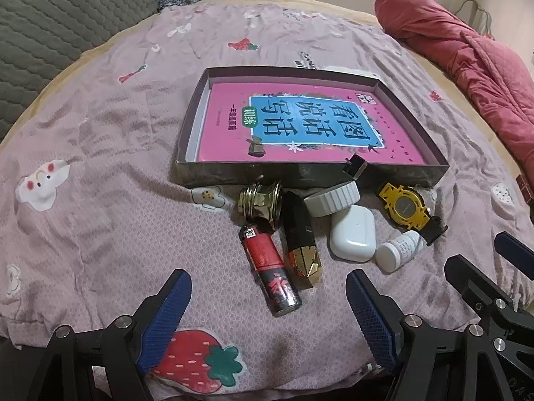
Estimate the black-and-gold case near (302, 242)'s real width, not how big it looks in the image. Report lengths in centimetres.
2.3 centimetres
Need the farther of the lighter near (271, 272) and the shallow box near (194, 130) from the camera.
The shallow box
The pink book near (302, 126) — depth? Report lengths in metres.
0.282 metres
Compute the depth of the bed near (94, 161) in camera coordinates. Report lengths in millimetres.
221 millimetres
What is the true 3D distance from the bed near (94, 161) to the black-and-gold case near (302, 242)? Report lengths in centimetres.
25.0 centimetres
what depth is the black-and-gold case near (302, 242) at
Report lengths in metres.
0.188 metres
